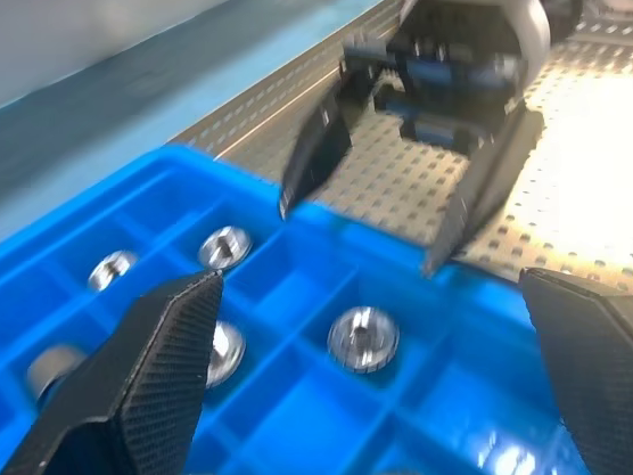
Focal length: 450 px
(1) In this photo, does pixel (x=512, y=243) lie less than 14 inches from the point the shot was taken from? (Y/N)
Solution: Y
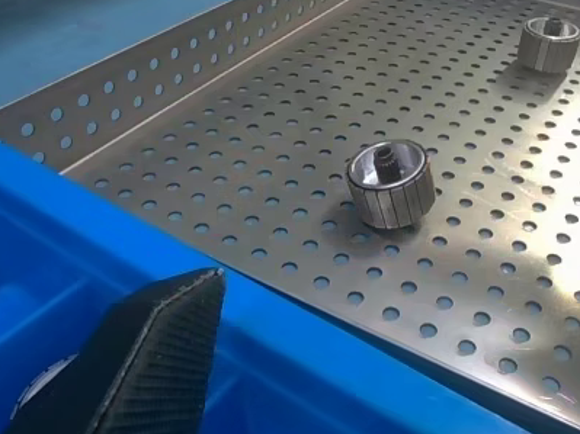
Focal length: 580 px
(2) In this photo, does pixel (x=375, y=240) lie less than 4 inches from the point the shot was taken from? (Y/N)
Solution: N
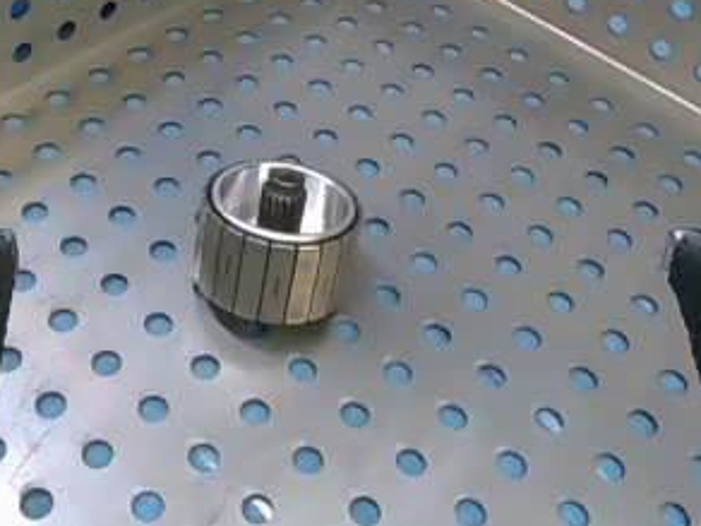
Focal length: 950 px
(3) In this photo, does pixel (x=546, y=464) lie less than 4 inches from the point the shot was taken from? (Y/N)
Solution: N
